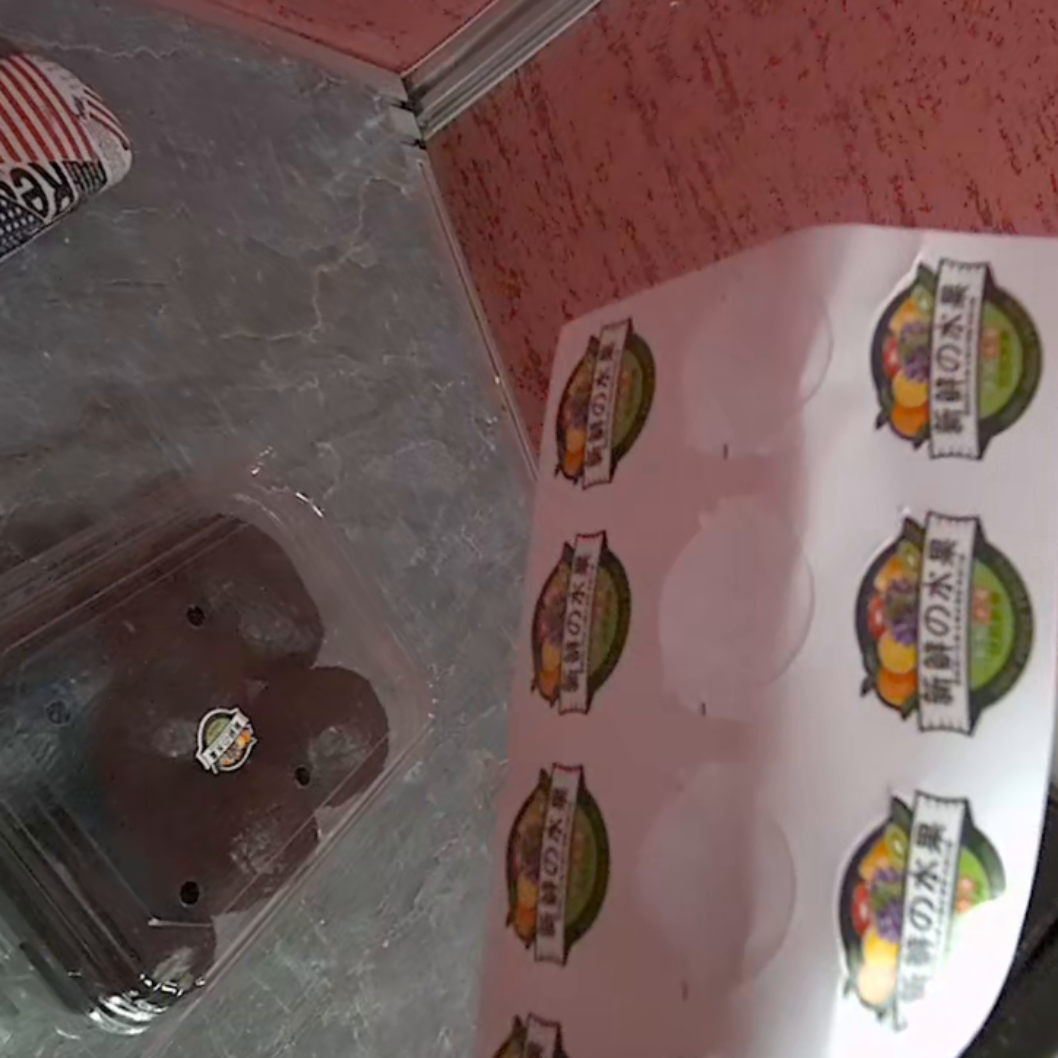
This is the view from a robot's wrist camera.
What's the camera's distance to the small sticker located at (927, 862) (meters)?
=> 0.09
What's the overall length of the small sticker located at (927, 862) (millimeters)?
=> 18
